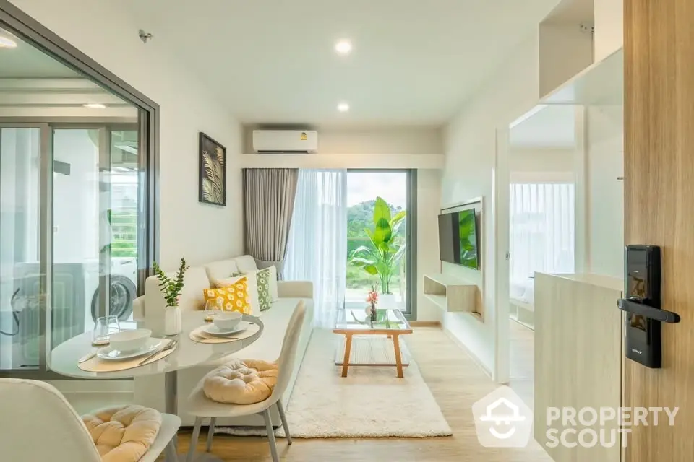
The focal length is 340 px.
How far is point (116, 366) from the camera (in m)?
1.256
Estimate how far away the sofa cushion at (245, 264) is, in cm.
386.9
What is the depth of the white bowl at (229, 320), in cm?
162.4
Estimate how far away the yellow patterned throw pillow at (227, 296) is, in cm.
271.5
